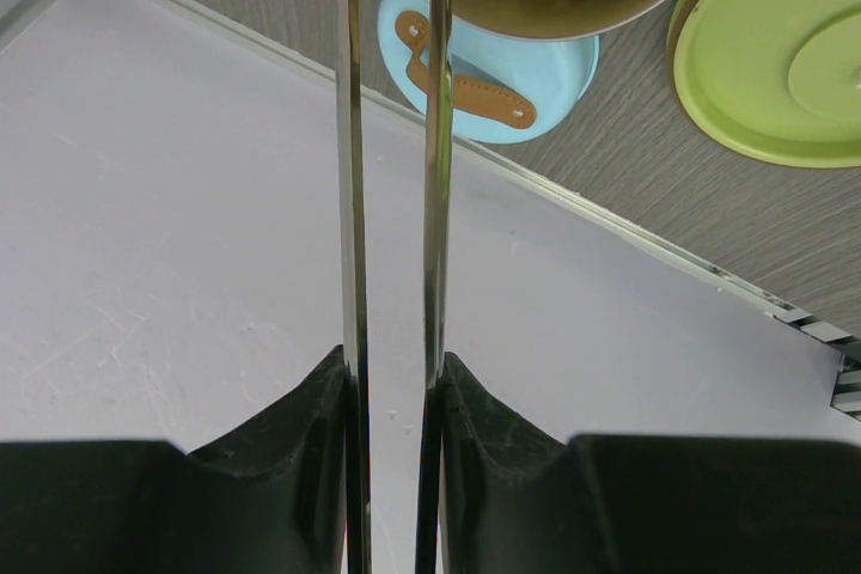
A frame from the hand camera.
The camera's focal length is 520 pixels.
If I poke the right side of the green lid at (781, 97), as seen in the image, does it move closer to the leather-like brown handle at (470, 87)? Yes.
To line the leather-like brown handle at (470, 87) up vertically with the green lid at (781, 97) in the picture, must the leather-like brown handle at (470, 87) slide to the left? No.
